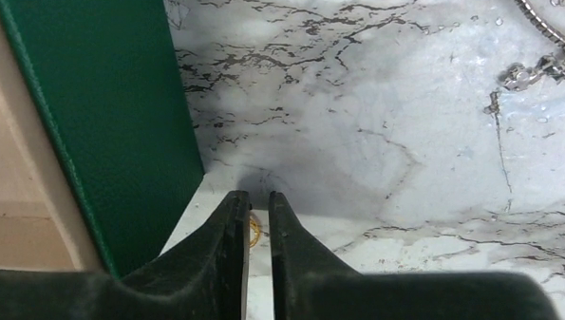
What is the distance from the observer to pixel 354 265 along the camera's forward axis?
16.3 cm

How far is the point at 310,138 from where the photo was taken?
136 mm

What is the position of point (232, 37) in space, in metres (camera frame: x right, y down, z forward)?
(-0.015, -0.037, 0.121)

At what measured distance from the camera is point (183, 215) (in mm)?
163

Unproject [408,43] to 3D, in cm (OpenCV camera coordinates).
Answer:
(3.5, -3.3, 11.4)

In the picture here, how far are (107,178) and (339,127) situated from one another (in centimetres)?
7.1

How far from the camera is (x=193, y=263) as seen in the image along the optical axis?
82mm

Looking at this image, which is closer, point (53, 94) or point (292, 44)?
point (53, 94)

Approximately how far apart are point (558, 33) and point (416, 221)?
0.072 m

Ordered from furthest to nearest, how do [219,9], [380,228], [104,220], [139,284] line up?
[380,228] > [219,9] > [104,220] > [139,284]

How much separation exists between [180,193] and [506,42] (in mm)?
104

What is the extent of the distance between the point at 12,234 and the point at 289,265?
0.083 metres

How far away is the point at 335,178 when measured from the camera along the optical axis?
14.2cm

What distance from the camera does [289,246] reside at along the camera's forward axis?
0.303ft

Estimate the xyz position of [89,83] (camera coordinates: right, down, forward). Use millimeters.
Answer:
(-42, -17, 88)

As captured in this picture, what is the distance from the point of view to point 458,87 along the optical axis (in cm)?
11.9

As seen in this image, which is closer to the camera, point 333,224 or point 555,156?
point 555,156

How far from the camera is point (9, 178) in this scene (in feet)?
0.366

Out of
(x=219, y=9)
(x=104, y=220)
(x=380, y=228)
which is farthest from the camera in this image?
(x=380, y=228)

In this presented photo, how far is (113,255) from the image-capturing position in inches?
3.80

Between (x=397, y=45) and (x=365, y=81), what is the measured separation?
1.4 centimetres

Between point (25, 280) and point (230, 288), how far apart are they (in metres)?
0.065

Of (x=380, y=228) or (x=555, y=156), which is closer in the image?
(x=555, y=156)
